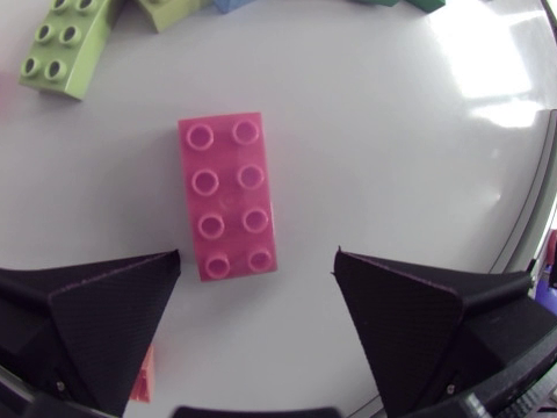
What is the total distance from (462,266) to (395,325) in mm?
151

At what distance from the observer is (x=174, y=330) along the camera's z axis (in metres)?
0.118

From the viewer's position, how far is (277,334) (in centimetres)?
13.3

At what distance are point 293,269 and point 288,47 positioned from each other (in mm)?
107

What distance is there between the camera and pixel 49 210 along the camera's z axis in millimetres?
90

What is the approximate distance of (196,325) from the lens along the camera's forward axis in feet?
0.394

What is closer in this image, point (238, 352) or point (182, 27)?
point (182, 27)

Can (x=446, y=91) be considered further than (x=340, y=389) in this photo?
No

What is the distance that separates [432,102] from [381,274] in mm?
119

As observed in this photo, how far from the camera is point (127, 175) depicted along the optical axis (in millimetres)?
99

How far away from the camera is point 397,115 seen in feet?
0.418

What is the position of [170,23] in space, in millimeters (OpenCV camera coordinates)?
(-47, -82, 89)

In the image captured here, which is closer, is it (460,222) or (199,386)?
(199,386)

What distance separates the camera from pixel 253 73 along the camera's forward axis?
10.5 cm

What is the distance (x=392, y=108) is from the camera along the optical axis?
126mm

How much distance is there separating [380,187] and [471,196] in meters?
0.094

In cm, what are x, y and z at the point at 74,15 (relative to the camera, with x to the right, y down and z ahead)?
(-8.1, -7.8, 6.0)

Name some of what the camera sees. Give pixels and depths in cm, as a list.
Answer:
- long pinkish-red brick [229, 194]: 9.2 cm
